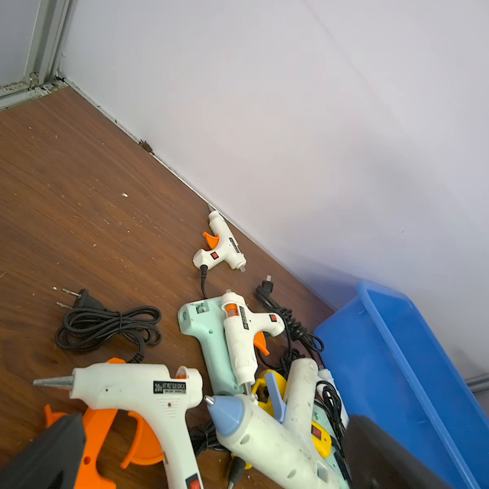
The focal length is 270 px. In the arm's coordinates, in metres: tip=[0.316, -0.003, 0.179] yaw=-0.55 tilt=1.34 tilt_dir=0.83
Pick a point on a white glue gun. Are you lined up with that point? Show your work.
White glue gun: pixel (148, 393)
Where the gripper would land if it went straight down: below the picture
Offset right in the picture ≈ 0.030 m
Offset up in the picture ≈ 0.051 m
Picture right, in the arm's axes = (cos(yaw), sin(yaw)) = (cos(-0.55), sin(-0.55)) = (0.853, -0.523)
Picture up, in the arm's axes = (-sin(yaw), cos(yaw)) = (0.523, 0.853)
Move = offset right * picture right + offset up * picture up = 0.030 * (0.853, -0.523) + 0.051 * (0.523, 0.853) = (0.052, 0.028) m
Target = tip + move = (0.316, -0.003) + (0.052, 0.028) = (0.368, 0.025) m
Distance to move = sqrt(0.052^2 + 0.028^2) = 0.059 m
Lined up (within 0.02 m)? 0.059 >= 0.02, so no
